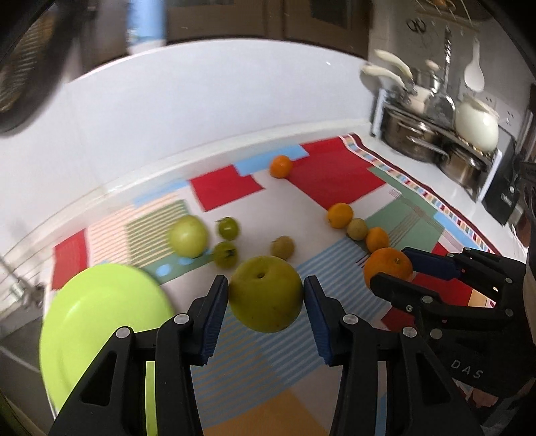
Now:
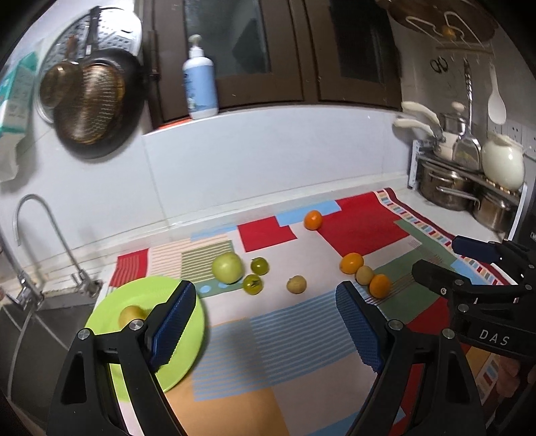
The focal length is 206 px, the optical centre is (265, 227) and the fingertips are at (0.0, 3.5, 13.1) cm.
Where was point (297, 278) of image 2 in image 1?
[283, 240]
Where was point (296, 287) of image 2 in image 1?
[285, 251]
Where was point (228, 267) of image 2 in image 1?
[190, 237]
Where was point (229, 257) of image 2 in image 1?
[189, 223]
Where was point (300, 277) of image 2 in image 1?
[286, 238]
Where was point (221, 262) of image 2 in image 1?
[180, 231]
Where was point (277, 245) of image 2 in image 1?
[242, 199]
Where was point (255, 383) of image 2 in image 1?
[267, 389]
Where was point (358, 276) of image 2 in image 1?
[350, 230]
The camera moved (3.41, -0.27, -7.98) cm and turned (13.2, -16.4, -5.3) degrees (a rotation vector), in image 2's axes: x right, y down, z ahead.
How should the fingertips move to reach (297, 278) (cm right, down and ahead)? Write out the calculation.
Same point in image 1: (283, 240)
Lens distortion: small
With the camera's turn undone = (283, 240) rotated by (-13.2, 16.4, 5.3) degrees = (344, 297)
Disparity in x = 344 − 297 = 47 px
Pixels from centre = 344 − 265 = 79 px
Depth = (focal length × move right − pixels from centre × move ahead) ÷ disparity = (206 × 3.41 − 79 × (-7.98)) ÷ 47 = (702.46 − (-630.42)) ÷ 47 = 1332.88 ÷ 47 = 28.4 cm
Right of the camera ≈ 4.5 cm
Down from the camera ≈ 7.2 cm
Offset = (right, down, depth) − fingertips = (4.5, 7.2, 28.4) − (0.0, 3.5, 13.1) = (4.5, 3.7, 15.3) cm
Between the fingers? no
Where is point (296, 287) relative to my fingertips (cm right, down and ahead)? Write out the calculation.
Same point in image 1: (285, 251)
Lens distortion: small
With the camera's turn undone = (285, 251) rotated by (-13.2, 16.4, 5.3) degrees = (346, 310)
Disparity in x = 346 − 296 = 50 px
Pixels from centre = 346 − 265 = 81 px
Depth = (focal length × move right − pixels from centre × move ahead) ÷ disparity = (206 × 3.41 − 81 × (-7.98)) ÷ 50 = (702.46 − (-646.38)) ÷ 50 = 1348.84 ÷ 50 = 27.0 cm
Right of the camera ≈ 4.3 cm
Down from the camera ≈ 8.1 cm
Offset = (right, down, depth) − fingertips = (4.3, 8.1, 27.0) − (0.0, 3.5, 13.1) = (4.3, 4.6, 13.9) cm
Between the fingers? no
